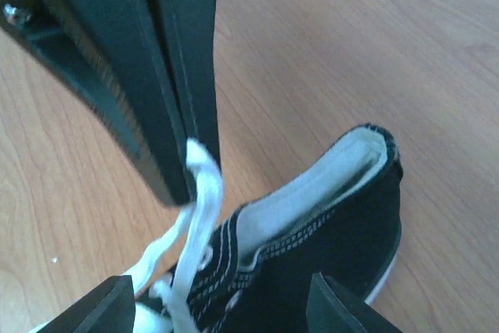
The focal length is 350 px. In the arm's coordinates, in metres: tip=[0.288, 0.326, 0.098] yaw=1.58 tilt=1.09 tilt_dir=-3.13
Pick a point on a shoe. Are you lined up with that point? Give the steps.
Shoe: at (220, 320)
Going straight down, the gripper lands at: (220, 327)
Error right in the image ≈ 0.000 m
Error up in the image ≈ 0.003 m
Image right, in the arm's axes = (cos(yaw), sin(yaw)) = (cos(1.58), sin(1.58)) = (-0.009, 1.000)
Image up, in the arm's axes = (-sin(yaw), cos(yaw)) = (-1.000, -0.009)
Move = error right × image right + error up × image up = 0.000 × (-0.009, 1.000) + 0.003 × (-1.000, -0.009) = (-0.003, 0.000) m
Target = tip + move = (0.288, 0.326) + (-0.003, 0.000) = (0.285, 0.326) m
Distance to move = √((-0.003)² + 0.000²) = 0.003 m
Lined up (within 0.02 m)? 0.003 < 0.02, so yes
